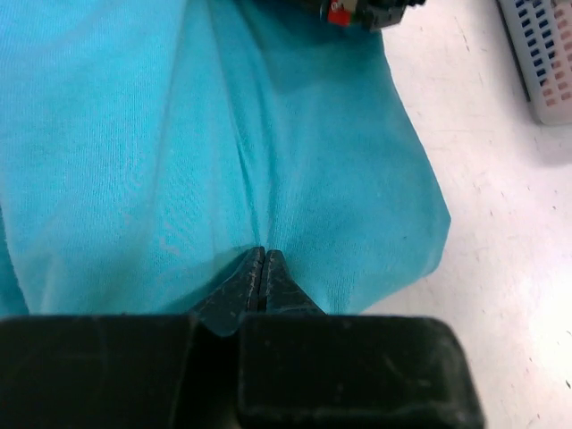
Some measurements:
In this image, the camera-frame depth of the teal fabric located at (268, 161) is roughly 16.4 cm.
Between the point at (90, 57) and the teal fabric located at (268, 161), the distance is 8.0 cm.
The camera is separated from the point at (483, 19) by 34.1 cm.
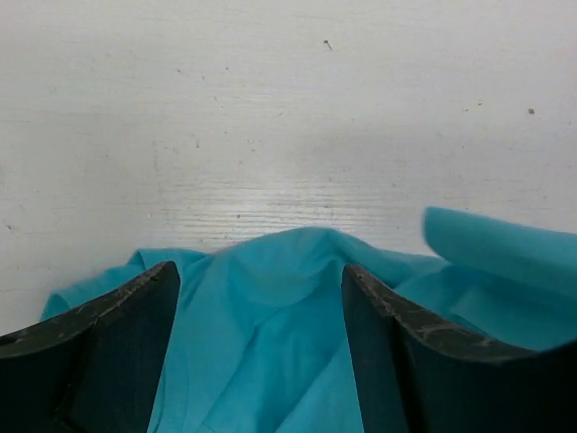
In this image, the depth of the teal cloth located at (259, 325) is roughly 30.0 cm.
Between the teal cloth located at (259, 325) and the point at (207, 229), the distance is 8.4 cm.
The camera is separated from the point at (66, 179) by 28.0 cm.
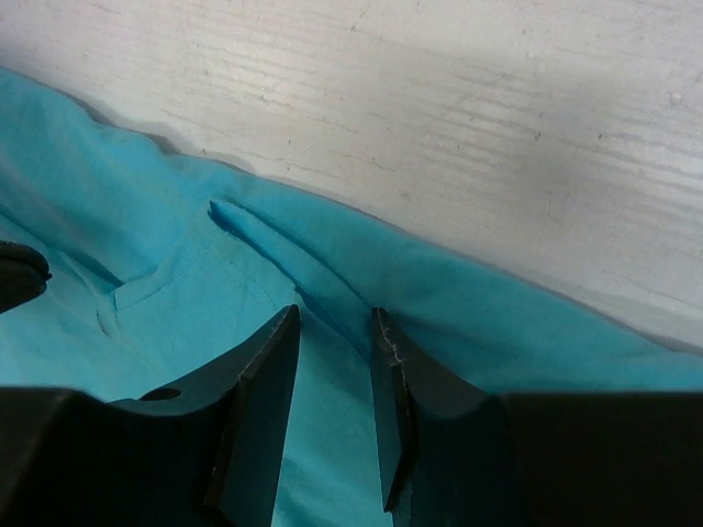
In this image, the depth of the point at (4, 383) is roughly 26.3 cm.
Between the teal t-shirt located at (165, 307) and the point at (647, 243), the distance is 17.3 cm.
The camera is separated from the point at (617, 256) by 12.3 cm.
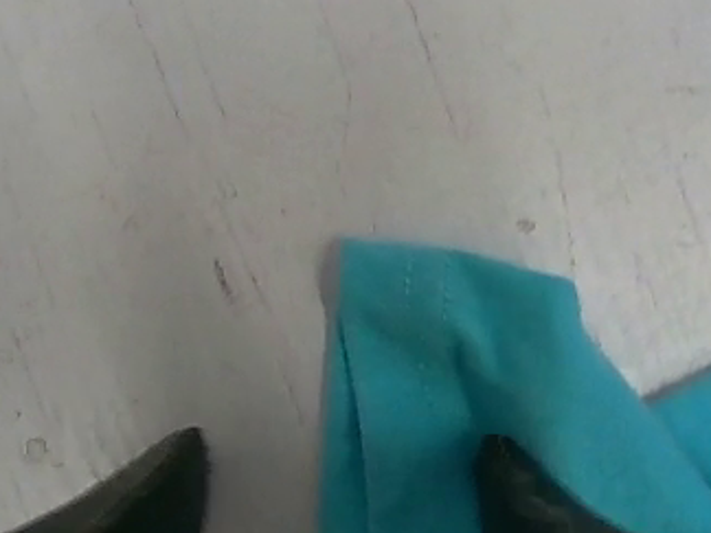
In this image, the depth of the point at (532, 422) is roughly 13.7 cm.
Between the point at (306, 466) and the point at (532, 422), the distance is 3.9 cm.
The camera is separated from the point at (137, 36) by 14.7 cm.
